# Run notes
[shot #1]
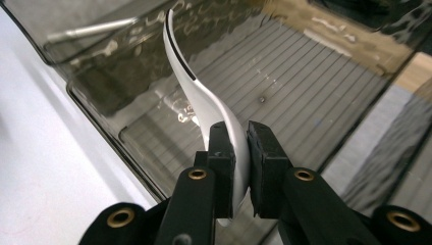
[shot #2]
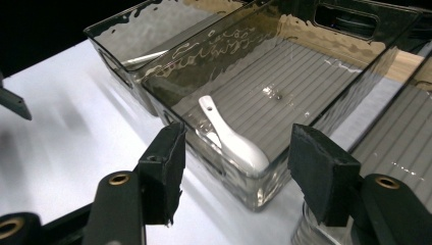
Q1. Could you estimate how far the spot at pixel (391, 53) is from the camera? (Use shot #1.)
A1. About 223 mm

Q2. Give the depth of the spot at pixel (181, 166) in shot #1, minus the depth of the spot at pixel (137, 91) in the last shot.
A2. -78 mm

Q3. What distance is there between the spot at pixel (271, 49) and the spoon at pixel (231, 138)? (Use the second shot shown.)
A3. About 185 mm

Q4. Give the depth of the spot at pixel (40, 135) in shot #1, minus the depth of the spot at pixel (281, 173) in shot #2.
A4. 41 mm

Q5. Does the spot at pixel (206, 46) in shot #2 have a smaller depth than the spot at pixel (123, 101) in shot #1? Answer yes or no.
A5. No

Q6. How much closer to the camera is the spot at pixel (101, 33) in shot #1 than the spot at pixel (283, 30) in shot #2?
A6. 63 mm

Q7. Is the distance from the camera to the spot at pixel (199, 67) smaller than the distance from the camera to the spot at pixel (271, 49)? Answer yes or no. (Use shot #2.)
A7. Yes

